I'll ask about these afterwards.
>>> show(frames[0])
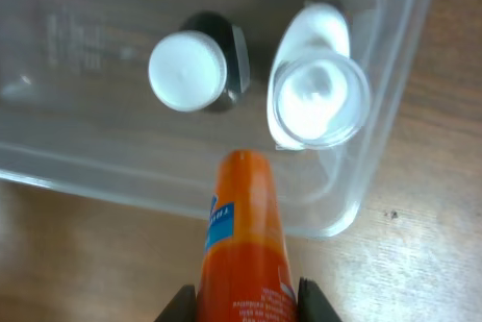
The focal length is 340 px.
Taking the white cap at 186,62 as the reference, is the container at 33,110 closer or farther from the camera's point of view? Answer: farther
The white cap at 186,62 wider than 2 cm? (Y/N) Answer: Y
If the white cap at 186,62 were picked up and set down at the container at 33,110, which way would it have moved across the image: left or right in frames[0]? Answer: left
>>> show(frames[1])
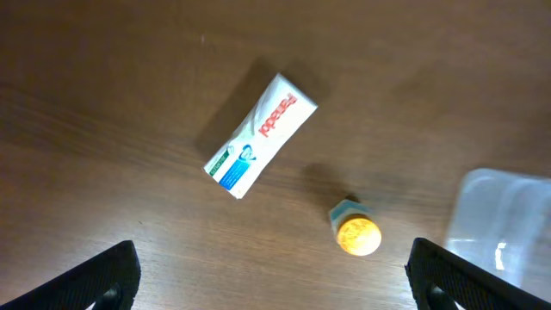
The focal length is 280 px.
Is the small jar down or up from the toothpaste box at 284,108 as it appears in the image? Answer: down
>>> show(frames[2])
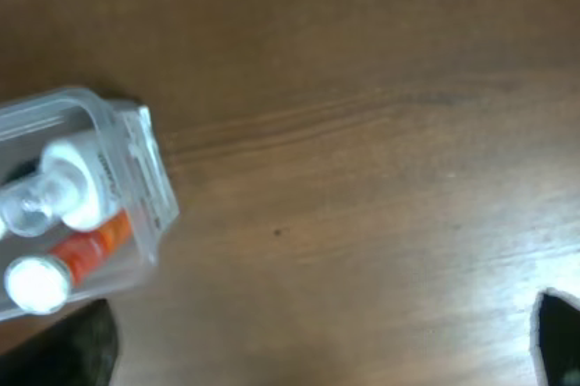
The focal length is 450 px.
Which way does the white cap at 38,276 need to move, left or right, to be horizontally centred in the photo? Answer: right
